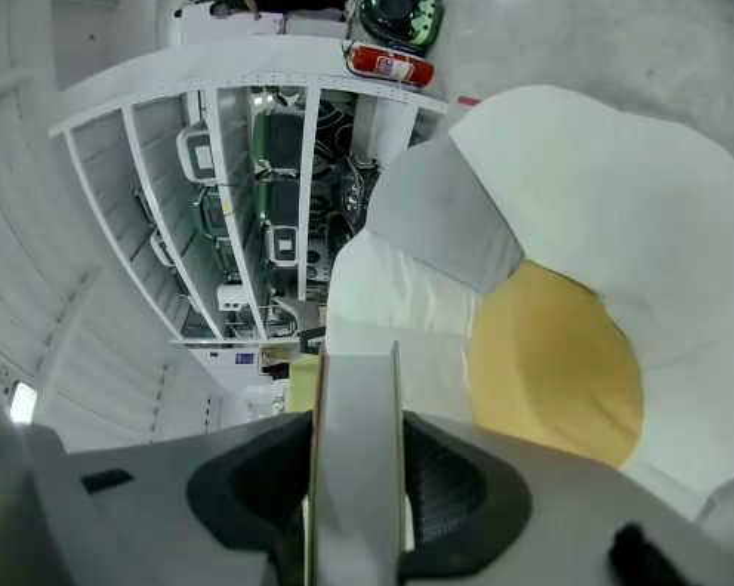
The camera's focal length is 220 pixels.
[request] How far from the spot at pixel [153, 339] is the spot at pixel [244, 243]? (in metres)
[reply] ~2.658 metres.
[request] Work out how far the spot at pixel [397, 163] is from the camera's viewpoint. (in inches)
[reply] ~16.2 inches.
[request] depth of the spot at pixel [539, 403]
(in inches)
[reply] ~11.1 inches.
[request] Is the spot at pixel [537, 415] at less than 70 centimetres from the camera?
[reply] Yes.
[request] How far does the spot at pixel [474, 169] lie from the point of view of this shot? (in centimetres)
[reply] ~32.8 centimetres.
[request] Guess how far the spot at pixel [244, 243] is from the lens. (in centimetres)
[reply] ~131.0 centimetres.
